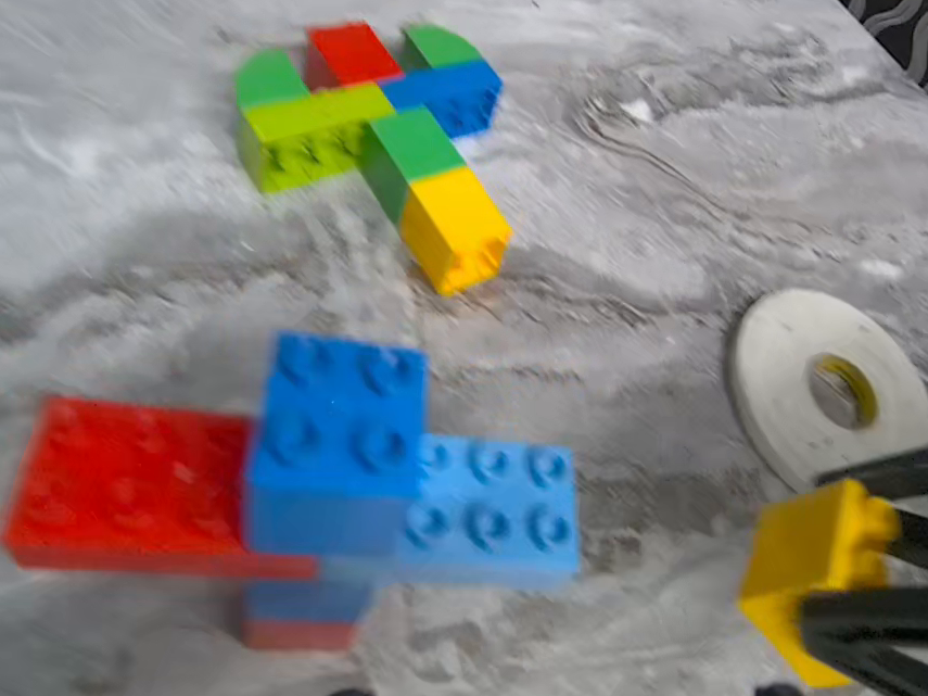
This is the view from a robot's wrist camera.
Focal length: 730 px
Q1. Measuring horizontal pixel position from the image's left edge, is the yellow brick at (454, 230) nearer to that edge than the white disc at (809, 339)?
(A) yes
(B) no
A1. A

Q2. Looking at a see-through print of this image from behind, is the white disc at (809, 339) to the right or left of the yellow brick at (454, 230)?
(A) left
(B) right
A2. A

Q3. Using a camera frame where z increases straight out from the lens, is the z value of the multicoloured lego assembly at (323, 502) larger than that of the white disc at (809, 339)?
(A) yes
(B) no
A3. B

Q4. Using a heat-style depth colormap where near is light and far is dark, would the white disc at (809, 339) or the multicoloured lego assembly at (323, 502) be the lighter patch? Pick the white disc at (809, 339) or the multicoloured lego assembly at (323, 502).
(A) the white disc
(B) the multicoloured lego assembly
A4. B

